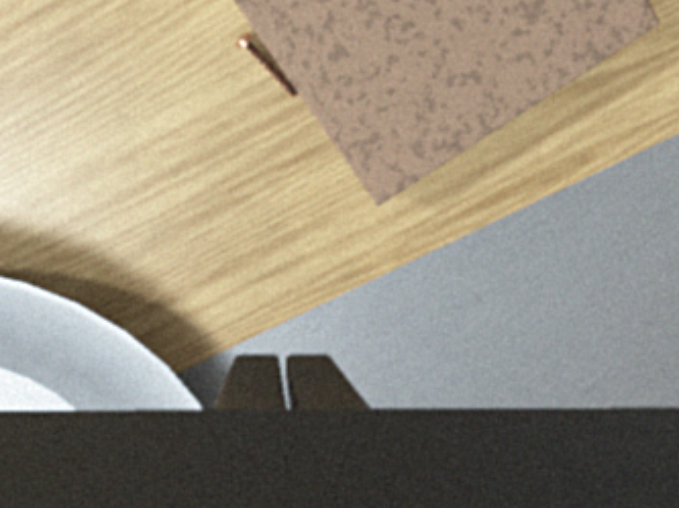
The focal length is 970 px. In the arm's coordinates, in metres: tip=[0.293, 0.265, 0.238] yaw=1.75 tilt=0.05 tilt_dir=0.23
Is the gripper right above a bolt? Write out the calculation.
Bolt: at (266, 64)
Spot straight below the gripper: (243, 63)
Offset right in the image ≈ 0.007 m
Offset up in the image ≈ 0.001 m
Image right, in the arm's axes = (cos(yaw), sin(yaw)) = (cos(1.75), sin(1.75)) = (-0.178, 0.984)
Image up, in the arm's axes = (-sin(yaw), cos(yaw)) = (-0.984, -0.178)
Move = offset right × image right + offset up × image up = 0.007 × (-0.178, 0.984) + 0.001 × (-0.984, -0.178) = (-0.002, 0.007) m
New position = tip + move = (0.293, 0.265) + (-0.002, 0.007) = (0.291, 0.272) m
Length of the move = √((-0.002)² + 0.007²) = 0.007 m
Lined up (within 0.02 m)? 0.007 < 0.02, so yes
